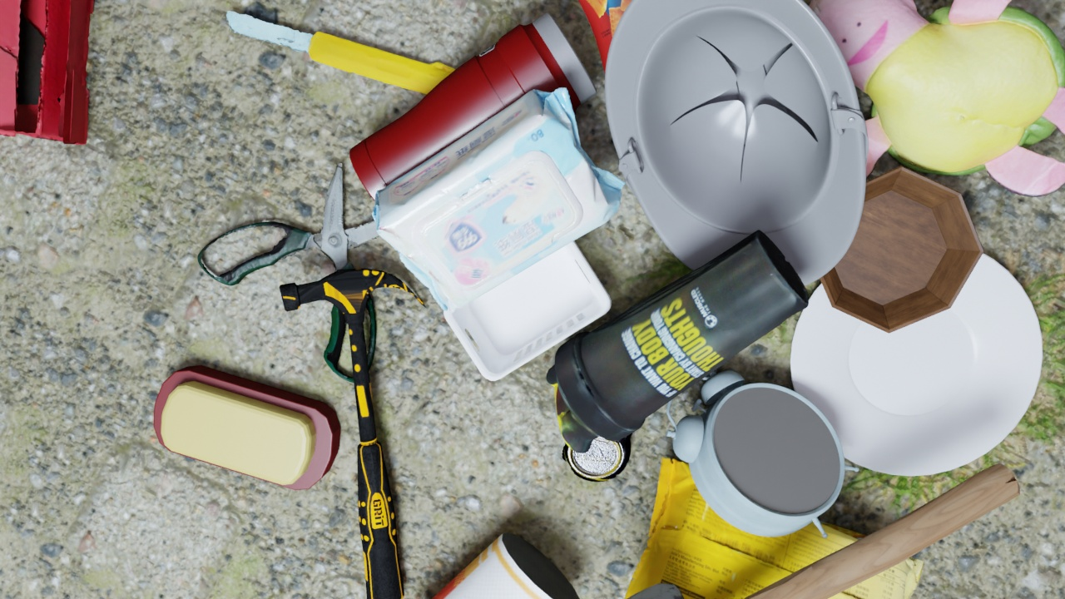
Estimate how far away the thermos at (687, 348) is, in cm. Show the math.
Opposite edges: (557, 412), (798, 275)
True size parallel to the image plane ~ 22.5 cm
Size in pixels = sqrt((798 - 557)**2 + (412 - 275)**2) = 277 px
Focal length ~ 760 px
Distance from the camera = focal length * true size / size in pixels = 760 * 22.5 / 277 = 61.7 cm
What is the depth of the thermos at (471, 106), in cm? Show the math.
Opposite edges: (349, 160), (579, 59)
True size parallel to the image plane ~ 20.9 cm
Size in pixels = sqrt((579 - 349)**2 + (160 - 59)**2) = 251 px
Distance from the camera = focal length * true size / size in pixels = 760 * 20.9 / 251 = 63.3 cm
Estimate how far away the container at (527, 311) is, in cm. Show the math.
Opposite edges: (465, 350), (594, 272)
True size parallel to the image plane ~ 13.2 cm
Size in pixels = sqrt((594 - 465)**2 + (350 - 272)**2) = 151 px
Distance from the camera = focal length * true size / size in pixels = 760 * 13.2 / 151 = 66.4 cm
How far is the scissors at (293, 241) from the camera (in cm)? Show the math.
Opposite edges: (256, 221), (350, 379)
True size parallel to the image plane ~ 16.9 cm
Size in pixels = sqrt((350 - 256)**2 + (379 - 221)**2) = 184 px
Distance from the camera = focal length * true size / size in pixels = 760 * 16.9 / 184 = 69.8 cm
